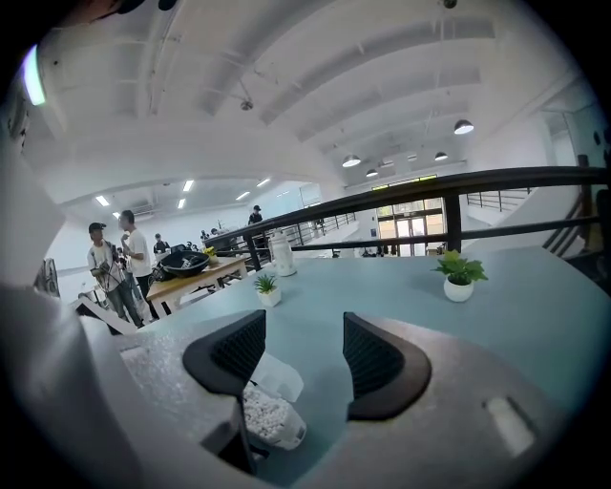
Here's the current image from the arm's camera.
Is the spot at pixel x=381, y=132 at less than 700 centimeters from the camera? Answer yes or no. Answer: yes
What distance is the spot at pixel x=191, y=201 from the camera at? Answer: Around 486 centimeters.
Say the depth of the spot at pixel x=410, y=146. Answer: Maybe 386 centimeters.
What depth does the camera see the spot at pixel x=406, y=142 at? Answer: Somewhere near 384 centimeters.
Say the depth of the spot at pixel x=420, y=259. Answer: The spot at pixel x=420, y=259 sits about 41 centimeters away.
